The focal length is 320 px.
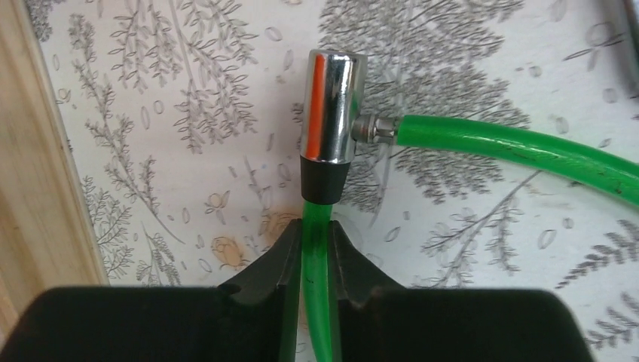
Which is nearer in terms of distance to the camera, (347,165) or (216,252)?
(347,165)

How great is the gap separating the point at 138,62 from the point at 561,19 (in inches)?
7.01

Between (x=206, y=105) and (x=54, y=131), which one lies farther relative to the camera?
(x=54, y=131)

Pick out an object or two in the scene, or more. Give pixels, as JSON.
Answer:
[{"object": "green cable", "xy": [497, 144]}]

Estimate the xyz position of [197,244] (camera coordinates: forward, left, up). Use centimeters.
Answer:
(18.2, 7.0, -3.4)

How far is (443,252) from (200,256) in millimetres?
130

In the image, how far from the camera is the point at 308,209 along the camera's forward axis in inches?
5.17

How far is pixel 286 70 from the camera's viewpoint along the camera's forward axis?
13.8 cm

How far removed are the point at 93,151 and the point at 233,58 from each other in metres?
0.11

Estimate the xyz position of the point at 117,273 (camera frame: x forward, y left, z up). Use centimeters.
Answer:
(21.1, 13.4, -5.9)

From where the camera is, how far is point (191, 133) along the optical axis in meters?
0.16

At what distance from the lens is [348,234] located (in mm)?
150

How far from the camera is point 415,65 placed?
12.2 cm

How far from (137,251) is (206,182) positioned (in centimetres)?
7.6

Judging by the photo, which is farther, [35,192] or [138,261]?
[138,261]

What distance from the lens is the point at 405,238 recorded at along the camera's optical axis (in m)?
0.14

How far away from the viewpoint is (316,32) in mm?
129

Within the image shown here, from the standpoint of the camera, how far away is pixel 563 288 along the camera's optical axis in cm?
12.8
